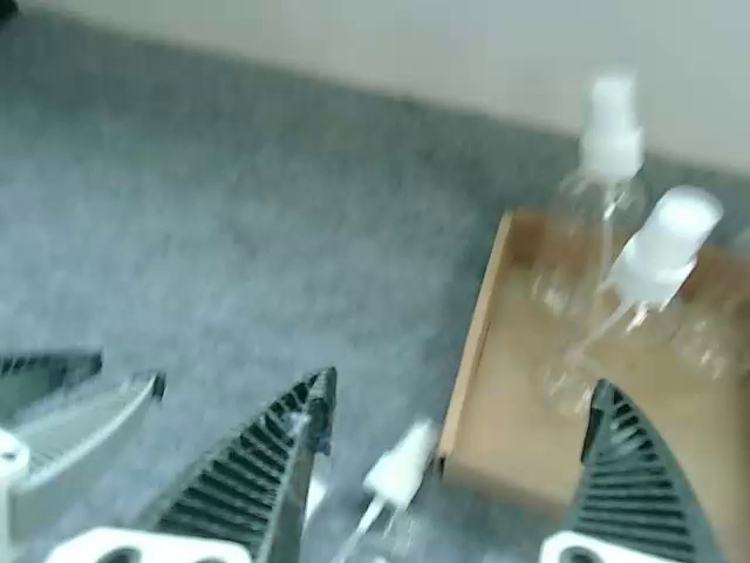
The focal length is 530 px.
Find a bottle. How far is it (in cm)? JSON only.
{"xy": [598, 205], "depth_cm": 23.6}
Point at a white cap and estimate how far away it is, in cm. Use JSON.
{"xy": [613, 134], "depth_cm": 20.8}
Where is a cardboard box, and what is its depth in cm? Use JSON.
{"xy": [509, 448], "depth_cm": 26.1}
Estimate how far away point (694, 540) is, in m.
0.074
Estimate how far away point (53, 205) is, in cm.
38.8
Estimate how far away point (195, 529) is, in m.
0.079
